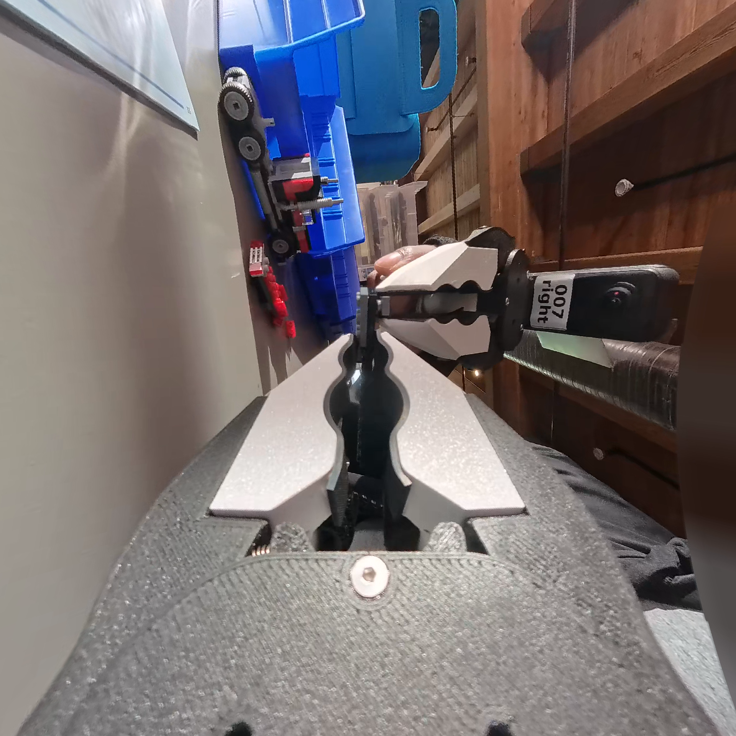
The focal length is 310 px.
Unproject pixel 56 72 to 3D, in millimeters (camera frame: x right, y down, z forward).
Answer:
(-75, -71, 74)

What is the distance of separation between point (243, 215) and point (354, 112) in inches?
20.08

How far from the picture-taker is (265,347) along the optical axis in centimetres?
22.8

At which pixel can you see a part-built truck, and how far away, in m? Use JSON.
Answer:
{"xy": [275, 187], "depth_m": 0.244}

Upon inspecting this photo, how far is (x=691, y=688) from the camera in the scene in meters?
0.16

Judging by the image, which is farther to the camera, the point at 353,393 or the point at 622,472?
the point at 622,472

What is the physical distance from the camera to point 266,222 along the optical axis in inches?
11.17

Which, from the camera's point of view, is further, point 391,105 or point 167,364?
point 391,105

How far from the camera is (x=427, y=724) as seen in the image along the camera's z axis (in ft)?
0.12

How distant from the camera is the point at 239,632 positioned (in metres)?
0.04

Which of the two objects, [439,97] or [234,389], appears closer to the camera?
[234,389]

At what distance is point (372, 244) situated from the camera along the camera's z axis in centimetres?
182.3

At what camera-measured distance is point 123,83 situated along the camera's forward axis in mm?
101

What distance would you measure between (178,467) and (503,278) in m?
0.21

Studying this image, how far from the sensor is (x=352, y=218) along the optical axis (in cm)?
41.4

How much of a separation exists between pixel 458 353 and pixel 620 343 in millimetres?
2239

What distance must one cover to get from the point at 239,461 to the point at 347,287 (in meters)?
0.61

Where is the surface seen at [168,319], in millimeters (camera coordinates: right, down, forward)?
(-68, -16, 106)
